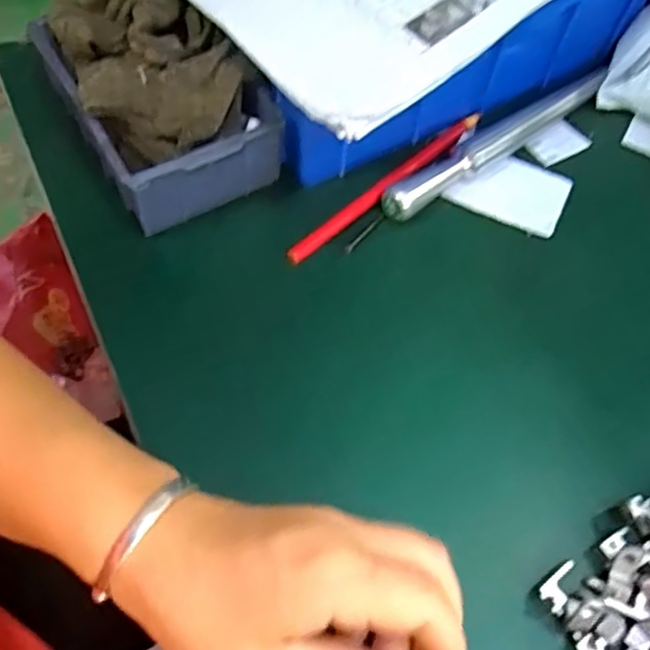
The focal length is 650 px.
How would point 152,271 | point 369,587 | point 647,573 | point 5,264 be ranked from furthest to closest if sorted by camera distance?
point 5,264 > point 152,271 > point 647,573 > point 369,587

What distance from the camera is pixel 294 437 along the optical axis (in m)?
0.342

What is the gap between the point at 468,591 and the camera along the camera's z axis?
0.297 meters

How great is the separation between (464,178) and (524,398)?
142mm

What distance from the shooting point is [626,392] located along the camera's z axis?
353 millimetres

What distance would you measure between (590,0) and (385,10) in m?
0.140

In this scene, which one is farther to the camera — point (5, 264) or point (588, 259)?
point (5, 264)

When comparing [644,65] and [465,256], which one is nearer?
[465,256]

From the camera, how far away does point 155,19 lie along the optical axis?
0.364 m

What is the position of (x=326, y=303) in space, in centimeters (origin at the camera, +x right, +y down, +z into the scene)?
(0.1, -1.2, 36.3)

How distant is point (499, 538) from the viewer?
307 millimetres

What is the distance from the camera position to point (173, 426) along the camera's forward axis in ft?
1.125

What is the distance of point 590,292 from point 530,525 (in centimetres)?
14.6

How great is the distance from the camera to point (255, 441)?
1.121 feet

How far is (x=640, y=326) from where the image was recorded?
37.1cm

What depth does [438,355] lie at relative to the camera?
1.168 ft

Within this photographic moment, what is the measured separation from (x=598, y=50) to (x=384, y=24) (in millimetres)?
190

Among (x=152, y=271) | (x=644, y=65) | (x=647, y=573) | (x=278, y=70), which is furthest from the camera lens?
(x=644, y=65)

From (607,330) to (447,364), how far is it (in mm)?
96

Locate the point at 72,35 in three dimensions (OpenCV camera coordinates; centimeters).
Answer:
(-14.3, -16.5, 36.7)

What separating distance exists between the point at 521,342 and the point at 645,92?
200mm

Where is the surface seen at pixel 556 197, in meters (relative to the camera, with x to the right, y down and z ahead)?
(0.145, -0.080, 0.406)

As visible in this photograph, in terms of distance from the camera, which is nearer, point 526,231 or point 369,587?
point 369,587
